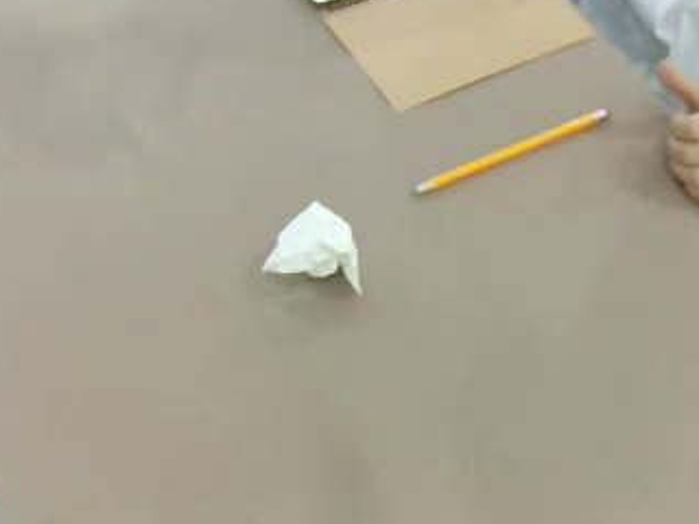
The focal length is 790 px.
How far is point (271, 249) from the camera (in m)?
0.550
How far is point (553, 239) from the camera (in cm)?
56.5
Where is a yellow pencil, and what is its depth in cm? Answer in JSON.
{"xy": [586, 123], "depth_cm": 60.2}
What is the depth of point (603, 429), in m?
0.509
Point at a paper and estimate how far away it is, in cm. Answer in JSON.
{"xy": [313, 245], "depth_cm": 50.6}
